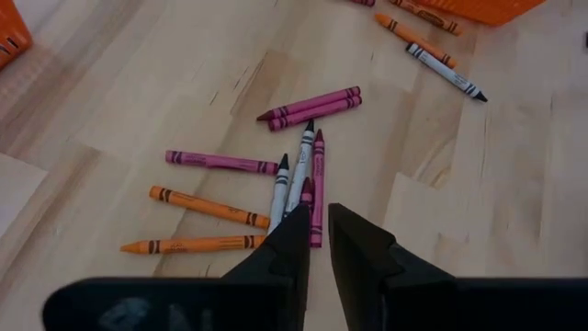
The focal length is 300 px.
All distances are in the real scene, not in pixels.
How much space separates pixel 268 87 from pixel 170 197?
115 mm

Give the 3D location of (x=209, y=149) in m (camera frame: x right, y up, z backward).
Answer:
(-0.065, 0.014, -0.222)

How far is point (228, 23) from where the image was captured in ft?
0.843

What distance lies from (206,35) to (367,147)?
16.5 centimetres

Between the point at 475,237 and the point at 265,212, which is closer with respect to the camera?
the point at 265,212

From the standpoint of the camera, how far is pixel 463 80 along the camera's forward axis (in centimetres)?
27.8

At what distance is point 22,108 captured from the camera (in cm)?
20.6

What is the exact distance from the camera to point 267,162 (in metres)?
0.221

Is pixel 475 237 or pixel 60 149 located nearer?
pixel 60 149

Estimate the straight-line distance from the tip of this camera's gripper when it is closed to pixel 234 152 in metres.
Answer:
0.132

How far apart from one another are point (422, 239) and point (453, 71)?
16.2cm

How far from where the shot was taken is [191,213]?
0.675 feet

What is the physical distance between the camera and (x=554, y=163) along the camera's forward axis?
0.278 meters

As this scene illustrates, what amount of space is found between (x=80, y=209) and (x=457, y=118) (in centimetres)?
31.1

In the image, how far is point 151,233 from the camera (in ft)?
0.650

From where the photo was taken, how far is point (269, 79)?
24.9cm

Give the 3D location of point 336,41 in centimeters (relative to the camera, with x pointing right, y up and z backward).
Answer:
(3.7, 11.6, -27.3)

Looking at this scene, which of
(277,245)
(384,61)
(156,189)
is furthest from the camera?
(384,61)

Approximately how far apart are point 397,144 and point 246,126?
127mm

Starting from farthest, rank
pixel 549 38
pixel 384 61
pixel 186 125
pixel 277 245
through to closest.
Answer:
pixel 549 38
pixel 384 61
pixel 186 125
pixel 277 245

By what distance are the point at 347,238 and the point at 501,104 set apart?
11.43 inches

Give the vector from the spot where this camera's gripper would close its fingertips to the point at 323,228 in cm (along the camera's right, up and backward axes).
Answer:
(1.0, -2.5, -11.1)

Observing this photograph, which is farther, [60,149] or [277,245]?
[60,149]

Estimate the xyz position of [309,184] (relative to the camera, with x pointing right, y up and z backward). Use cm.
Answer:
(1.0, -1.2, -22.4)

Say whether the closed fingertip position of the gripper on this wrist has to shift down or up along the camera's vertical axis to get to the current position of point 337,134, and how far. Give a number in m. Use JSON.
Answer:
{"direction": "up", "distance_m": 0.047}

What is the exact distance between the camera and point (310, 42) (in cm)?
26.7

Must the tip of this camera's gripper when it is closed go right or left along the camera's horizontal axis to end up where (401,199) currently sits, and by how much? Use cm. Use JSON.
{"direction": "right", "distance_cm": 7.5}
